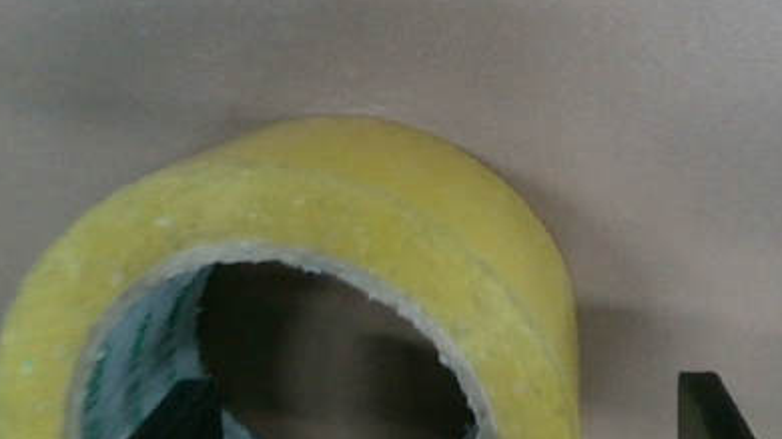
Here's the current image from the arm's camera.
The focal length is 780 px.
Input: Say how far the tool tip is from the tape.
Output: 5.6 cm
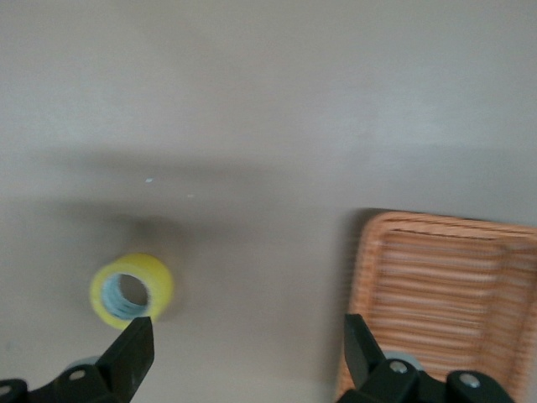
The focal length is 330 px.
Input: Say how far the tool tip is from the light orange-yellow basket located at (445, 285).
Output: 41.8 cm
